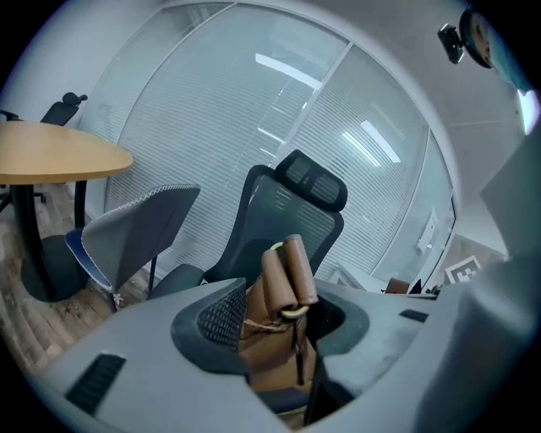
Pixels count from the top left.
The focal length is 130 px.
distance from point <352, 108> to point <192, 232>, in millimetres? Answer in JSON.
=> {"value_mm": 1218}
distance camera point <177, 131>
Use millimetres. Answer in JSON.
=> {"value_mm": 526}
I need the actual distance from point <177, 131> to point <377, 152>, not the on-screen one. Use millimetres. Answer in JSON.
=> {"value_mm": 1218}
Report the depth value at point <377, 152>. Use millimetres. Answer in JSON.
=> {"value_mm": 643}
Tell me how far into the scene point <220, 193> sits, measured from the camera. Use millimetres. Answer in JSON.
=> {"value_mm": 628}
Compute the depth of point <192, 232> in camera coordinates. Use millimetres. Answer in JSON.
=> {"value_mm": 652}
How far off is point <224, 178> from point <336, 158>, in millimetres? Answer in JSON.
=> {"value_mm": 623}
What's the depth to point <352, 108>, in millimetres? Answer in JSON.
=> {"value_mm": 569}
